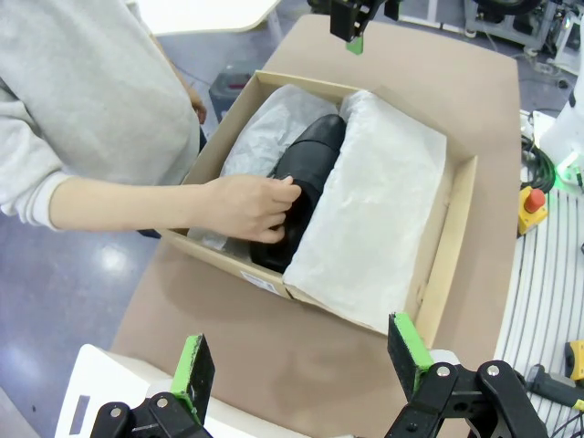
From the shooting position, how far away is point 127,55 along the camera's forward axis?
19.43 inches

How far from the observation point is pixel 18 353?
1.591 meters

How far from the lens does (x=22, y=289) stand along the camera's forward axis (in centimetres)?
177.8

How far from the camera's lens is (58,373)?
150.1 centimetres

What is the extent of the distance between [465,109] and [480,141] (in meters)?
0.084

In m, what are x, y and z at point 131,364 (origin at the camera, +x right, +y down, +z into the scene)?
(-0.230, 0.201, 0.407)

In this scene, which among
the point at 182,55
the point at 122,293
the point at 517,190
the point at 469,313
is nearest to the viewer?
the point at 469,313

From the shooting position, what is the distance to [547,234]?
0.577 meters

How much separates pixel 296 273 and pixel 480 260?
0.311 metres

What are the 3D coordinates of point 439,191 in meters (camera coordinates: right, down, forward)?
(0.252, -0.057, 0.529)

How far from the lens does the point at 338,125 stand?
51.8 centimetres

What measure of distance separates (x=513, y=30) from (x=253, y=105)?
227.4 centimetres

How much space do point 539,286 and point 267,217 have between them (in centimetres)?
57.2

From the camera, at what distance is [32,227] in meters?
1.966

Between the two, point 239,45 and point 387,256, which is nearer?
point 387,256

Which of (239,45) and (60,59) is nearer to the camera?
(60,59)

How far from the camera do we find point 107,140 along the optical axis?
52.0cm

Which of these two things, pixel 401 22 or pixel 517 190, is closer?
pixel 517 190

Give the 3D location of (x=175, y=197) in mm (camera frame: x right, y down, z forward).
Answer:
(-146, -33, 397)

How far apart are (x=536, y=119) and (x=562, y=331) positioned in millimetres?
539

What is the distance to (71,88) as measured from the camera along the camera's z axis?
426mm

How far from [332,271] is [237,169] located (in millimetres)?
214

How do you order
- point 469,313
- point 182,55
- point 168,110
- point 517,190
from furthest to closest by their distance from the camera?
point 182,55, point 168,110, point 517,190, point 469,313
